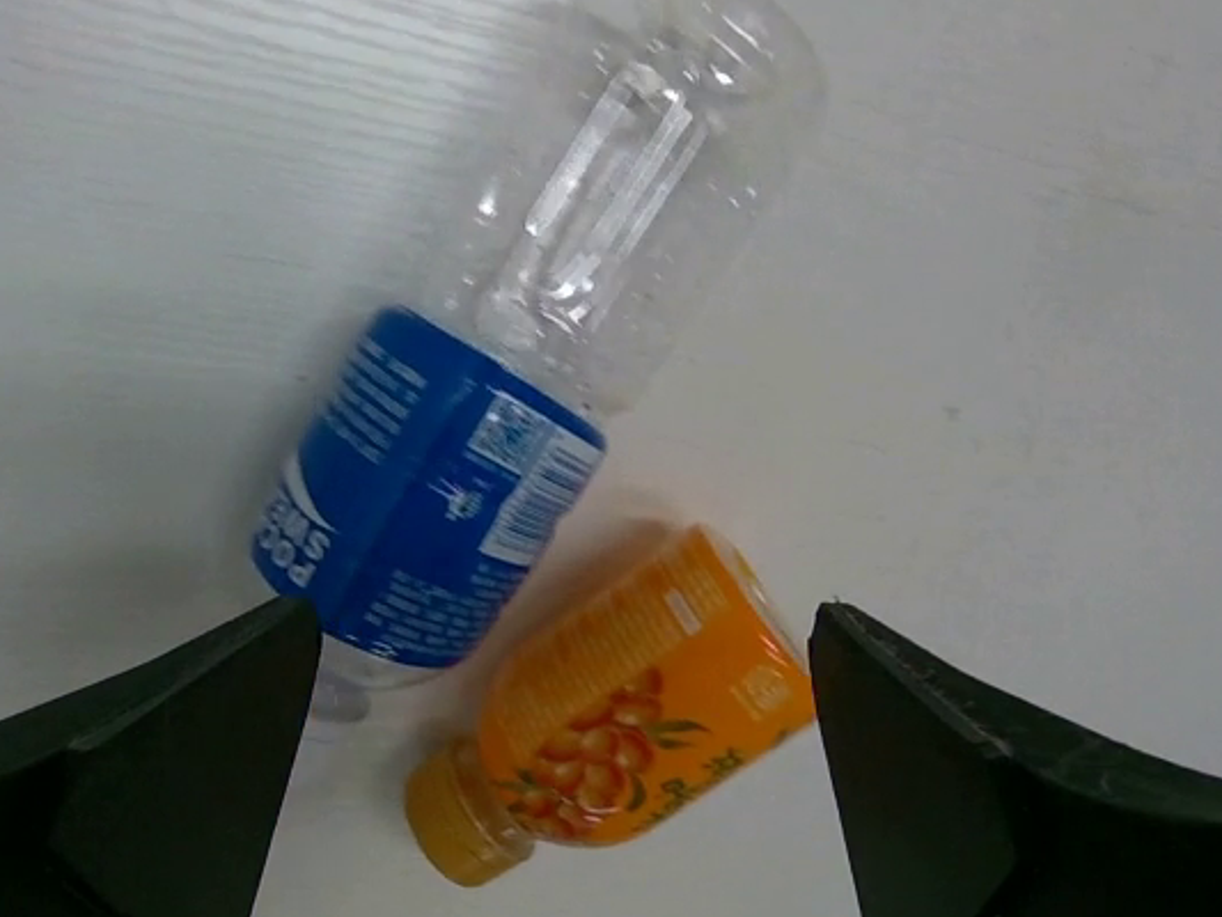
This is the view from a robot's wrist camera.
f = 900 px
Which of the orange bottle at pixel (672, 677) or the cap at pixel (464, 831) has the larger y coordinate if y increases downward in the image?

the cap

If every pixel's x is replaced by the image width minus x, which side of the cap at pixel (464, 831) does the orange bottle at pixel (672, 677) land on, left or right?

left

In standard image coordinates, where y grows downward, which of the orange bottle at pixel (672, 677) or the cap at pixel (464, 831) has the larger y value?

the cap

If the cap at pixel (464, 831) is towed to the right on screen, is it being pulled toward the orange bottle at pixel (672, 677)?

yes

